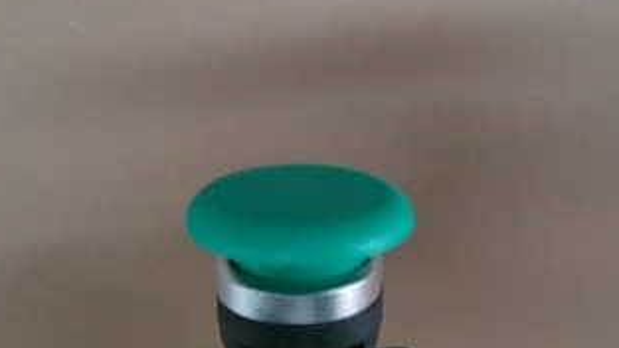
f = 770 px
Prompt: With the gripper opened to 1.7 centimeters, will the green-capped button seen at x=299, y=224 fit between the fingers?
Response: No

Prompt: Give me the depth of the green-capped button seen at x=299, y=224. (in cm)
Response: About 12.2 centimeters.

